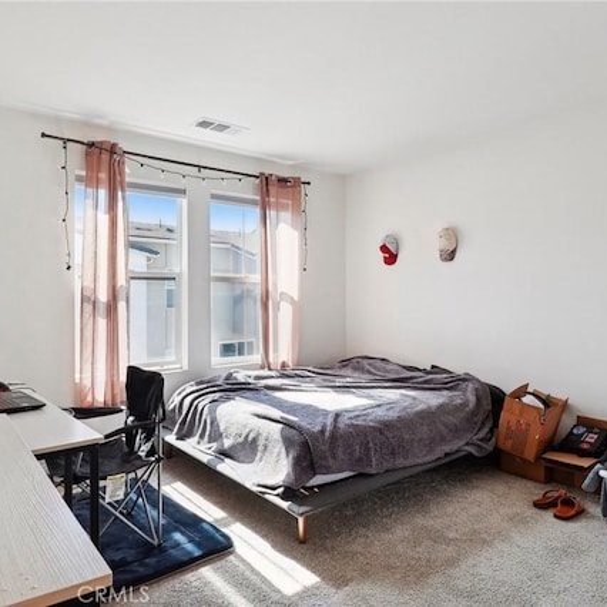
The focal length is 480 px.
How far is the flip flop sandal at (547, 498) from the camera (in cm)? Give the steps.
Opposite edges: (532, 504), (566, 493)
True size: about 21.7 cm
Size in the image = sqrt((566 - 532)^2 + (504 - 493)^2) = 36 px
Depth = focal length * true size / size in the image = 480 * 21.7 / 36 = 289.3 cm
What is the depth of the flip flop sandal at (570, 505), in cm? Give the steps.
Opposite edges: (552, 508), (585, 508)
True size: about 18.6 cm
Size in the image = 585 - 552 = 33 px
Depth = focal length * true size / size in the image = 480 * 18.6 / 33 = 270.5 cm
